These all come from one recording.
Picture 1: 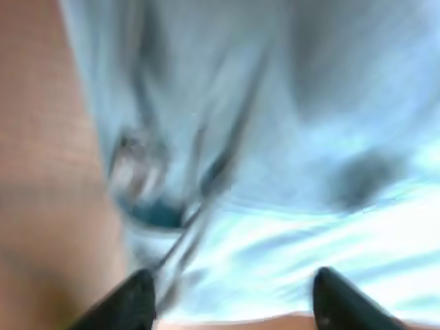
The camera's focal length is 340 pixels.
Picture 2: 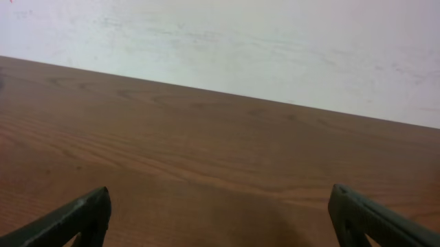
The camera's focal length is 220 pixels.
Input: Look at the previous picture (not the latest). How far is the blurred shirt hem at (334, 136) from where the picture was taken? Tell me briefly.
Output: 0.156 m from the camera.
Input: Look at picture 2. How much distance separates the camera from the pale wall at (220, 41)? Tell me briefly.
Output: Looks like 0.539 m.
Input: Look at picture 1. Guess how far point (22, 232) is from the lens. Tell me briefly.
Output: Roughly 0.160 m.
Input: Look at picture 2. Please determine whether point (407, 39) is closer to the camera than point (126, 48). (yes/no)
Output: Yes
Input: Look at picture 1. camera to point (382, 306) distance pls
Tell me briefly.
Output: It's about 0.224 m away.
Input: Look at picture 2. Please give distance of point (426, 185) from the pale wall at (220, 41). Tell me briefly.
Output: Straight line: 0.489 m.
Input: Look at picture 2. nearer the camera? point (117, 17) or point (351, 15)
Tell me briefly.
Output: It looks like point (351, 15) is nearer.
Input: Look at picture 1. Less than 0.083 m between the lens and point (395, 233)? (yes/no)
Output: No
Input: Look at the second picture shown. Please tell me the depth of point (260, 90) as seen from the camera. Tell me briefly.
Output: Approximately 0.575 m.
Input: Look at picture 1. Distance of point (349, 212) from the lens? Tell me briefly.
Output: I'd say 0.180 m.
